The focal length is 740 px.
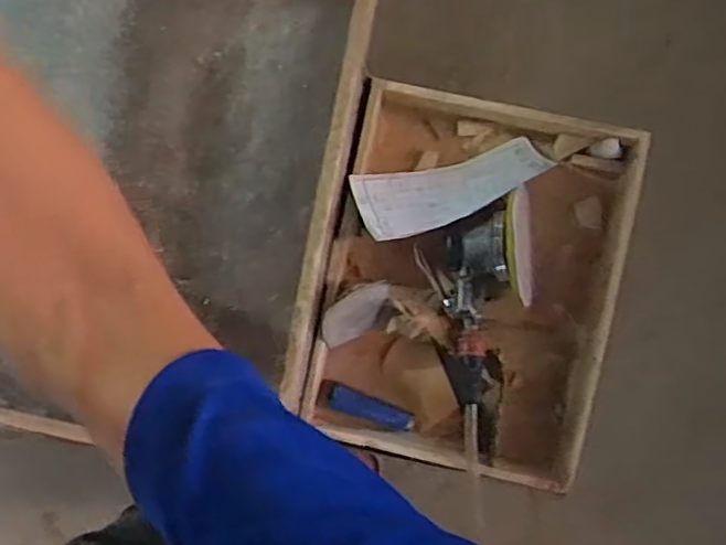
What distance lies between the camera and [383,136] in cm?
78.5

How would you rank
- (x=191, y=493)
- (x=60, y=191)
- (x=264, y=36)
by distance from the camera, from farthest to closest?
(x=264, y=36), (x=60, y=191), (x=191, y=493)

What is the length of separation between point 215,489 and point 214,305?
480 mm

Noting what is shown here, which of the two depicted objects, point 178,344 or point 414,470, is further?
point 414,470

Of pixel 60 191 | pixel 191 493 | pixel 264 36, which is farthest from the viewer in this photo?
pixel 264 36

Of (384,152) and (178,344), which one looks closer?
(178,344)

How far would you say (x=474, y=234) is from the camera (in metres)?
0.737

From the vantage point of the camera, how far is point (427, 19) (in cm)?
138.0

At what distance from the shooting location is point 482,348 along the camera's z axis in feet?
2.482

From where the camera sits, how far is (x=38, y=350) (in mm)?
300

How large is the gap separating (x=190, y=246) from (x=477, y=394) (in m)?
0.328

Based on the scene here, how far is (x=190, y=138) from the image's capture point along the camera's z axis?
73.8cm

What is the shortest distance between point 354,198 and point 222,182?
0.134m

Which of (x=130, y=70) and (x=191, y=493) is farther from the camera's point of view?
(x=130, y=70)

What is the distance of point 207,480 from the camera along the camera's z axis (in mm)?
267

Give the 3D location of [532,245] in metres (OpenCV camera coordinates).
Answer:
(0.176, -0.028, 0.764)

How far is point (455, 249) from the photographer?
744 millimetres

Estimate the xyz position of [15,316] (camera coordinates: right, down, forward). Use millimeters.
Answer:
(-139, 17, 296)

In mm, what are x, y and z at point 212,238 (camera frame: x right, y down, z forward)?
(-153, -34, 751)

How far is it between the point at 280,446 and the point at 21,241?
0.429 ft

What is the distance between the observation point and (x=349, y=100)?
72.7cm

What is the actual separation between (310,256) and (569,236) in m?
0.256

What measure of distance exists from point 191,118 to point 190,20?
0.098 meters
